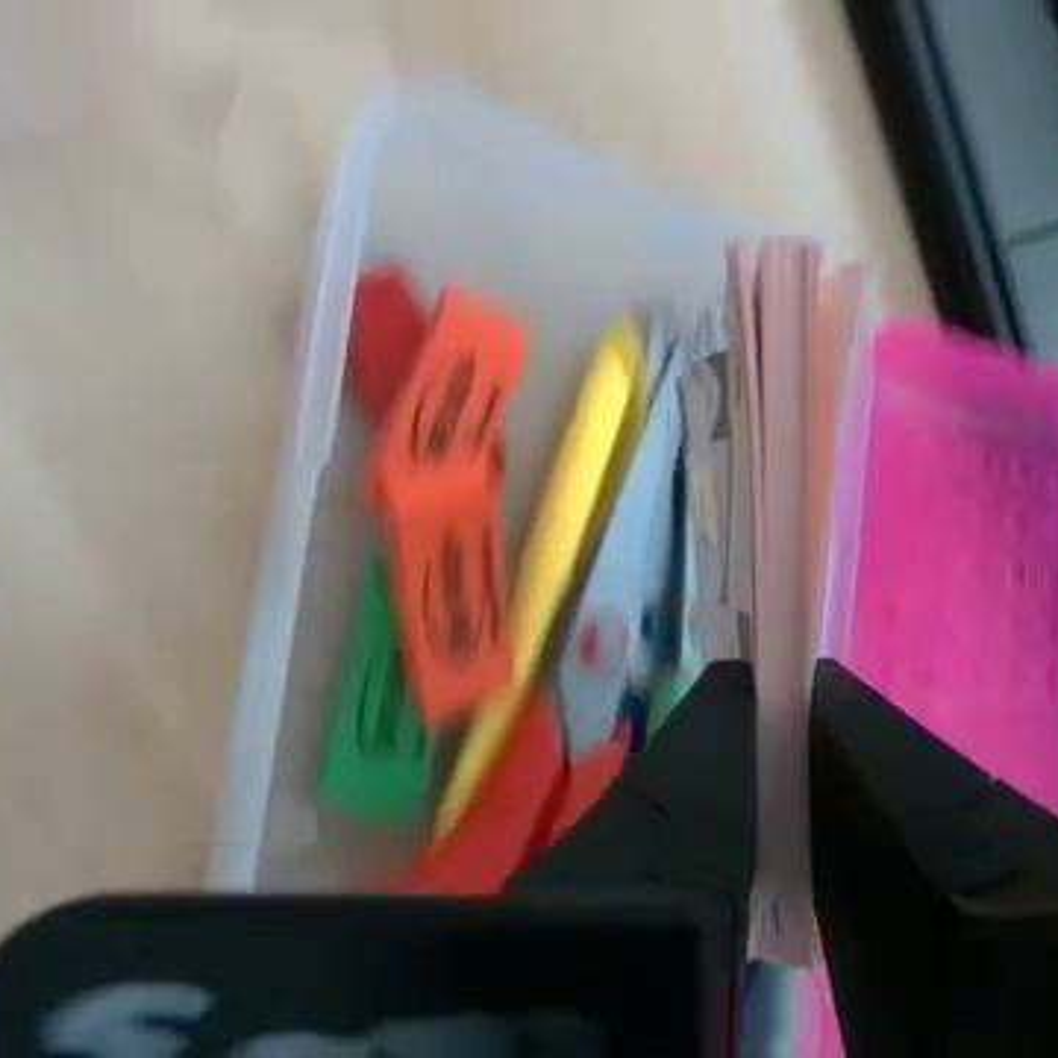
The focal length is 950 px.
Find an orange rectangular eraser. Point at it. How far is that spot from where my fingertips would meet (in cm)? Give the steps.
Where the fingertips would meet: at (767, 696), depth ≈ 10.9 cm
Orange rectangular eraser: at (445, 421), depth ≈ 18.0 cm
Ahead = object depth − fingertip depth = 18.0 − 10.9 = 7.1 cm
Right of the fingertips ≈ -5.4 cm
Down from the fingertips ≈ -4.0 cm
Distance = √(ahead² + right² + down²) = √(7.1² + (-5.4)² + (-4.0)²) = 9.8 cm
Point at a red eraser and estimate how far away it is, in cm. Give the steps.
Position in the image: (386, 310)
Edges: (373, 424), (397, 267)
Apparent span = √((397 − 373)² + (424 − 267)²) = 159 px
Real span ≈ 3.2 cm
Depth = focal length × real span / apparent span = 950 × 3.2 / 159 = 19.1 cm
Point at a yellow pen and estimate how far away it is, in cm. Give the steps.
Position in the image: (615, 380)
Edges: (457, 820), (635, 325)
Apparent span = √((635 − 457)² + (820 − 325)²) = 526 px
Real span ≈ 11.6 cm
Depth = focal length × real span / apparent span = 950 × 11.6 / 526 = 21.0 cm
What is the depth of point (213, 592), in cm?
17.2
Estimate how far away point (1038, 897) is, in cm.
5.7
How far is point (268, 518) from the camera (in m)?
0.179
